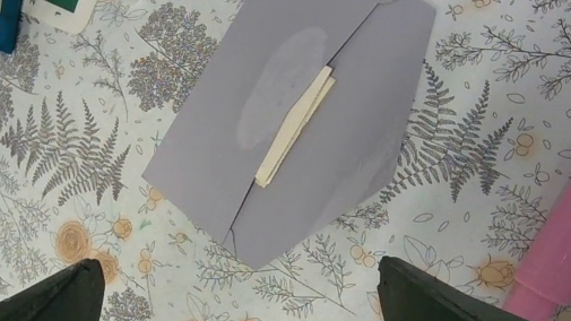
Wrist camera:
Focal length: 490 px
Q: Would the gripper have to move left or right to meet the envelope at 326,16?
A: right
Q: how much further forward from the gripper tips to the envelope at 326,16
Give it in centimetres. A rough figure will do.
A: 25
